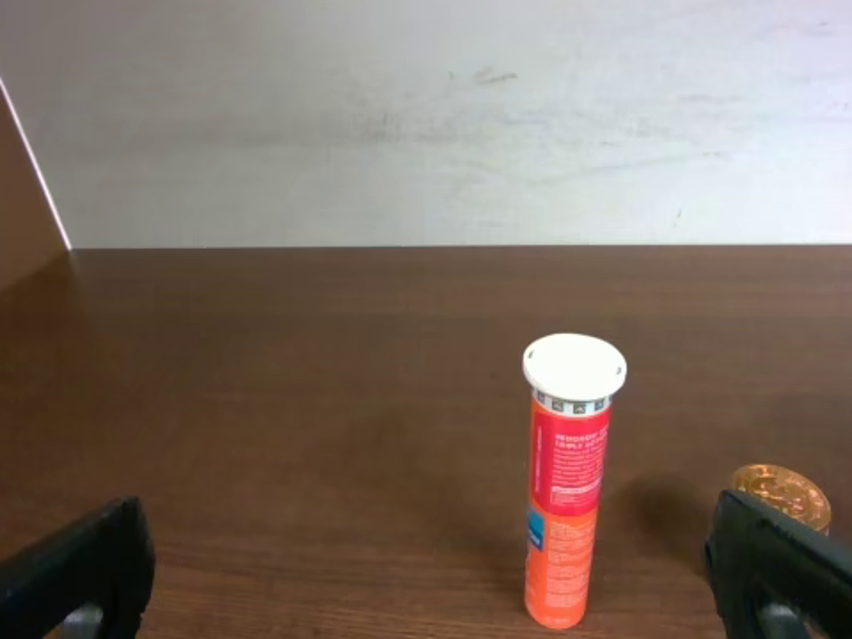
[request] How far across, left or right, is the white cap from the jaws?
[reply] right: 1.8 inches
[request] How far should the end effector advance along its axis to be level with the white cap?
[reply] 3.6 inches
